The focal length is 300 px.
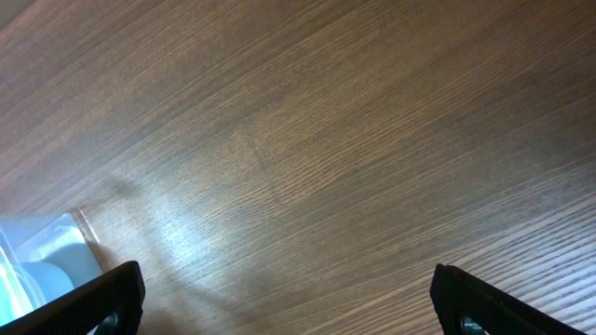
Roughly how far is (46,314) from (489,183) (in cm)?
31.5

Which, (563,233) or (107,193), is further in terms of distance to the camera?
(107,193)

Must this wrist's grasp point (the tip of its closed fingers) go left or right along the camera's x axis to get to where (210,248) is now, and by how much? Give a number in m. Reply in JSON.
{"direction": "left", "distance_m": 0.092}

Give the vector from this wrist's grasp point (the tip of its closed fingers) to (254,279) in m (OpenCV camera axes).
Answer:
(-0.043, 0.086, 0.225)

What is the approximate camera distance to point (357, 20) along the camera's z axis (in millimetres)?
302

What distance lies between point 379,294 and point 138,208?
0.28 meters

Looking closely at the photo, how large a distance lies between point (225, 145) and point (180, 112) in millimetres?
68

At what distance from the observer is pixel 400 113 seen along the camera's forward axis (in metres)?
0.29

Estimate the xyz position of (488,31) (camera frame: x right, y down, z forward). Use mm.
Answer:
(179, -126, 278)

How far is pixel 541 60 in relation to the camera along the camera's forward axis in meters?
0.27

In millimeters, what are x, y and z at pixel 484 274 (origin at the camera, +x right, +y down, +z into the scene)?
(175, 99, 276)

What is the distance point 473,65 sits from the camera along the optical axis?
0.28 m

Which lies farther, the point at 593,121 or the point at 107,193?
the point at 107,193

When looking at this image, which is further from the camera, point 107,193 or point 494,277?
point 107,193

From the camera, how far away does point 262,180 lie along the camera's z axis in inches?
12.59

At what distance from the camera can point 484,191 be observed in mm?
277

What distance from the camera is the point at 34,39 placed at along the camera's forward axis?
0.38m

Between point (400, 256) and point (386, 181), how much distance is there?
0.07m

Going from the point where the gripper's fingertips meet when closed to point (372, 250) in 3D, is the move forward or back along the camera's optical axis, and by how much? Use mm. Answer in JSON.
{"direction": "forward", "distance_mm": 201}

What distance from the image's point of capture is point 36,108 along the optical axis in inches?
14.98

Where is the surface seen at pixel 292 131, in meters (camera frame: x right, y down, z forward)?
(-0.003, -0.036, 0.314)

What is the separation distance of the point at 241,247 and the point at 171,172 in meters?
0.12

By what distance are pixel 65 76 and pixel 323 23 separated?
12.71 inches

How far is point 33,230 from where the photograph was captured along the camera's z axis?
14.84 inches

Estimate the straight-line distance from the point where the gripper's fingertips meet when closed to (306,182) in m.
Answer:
0.22
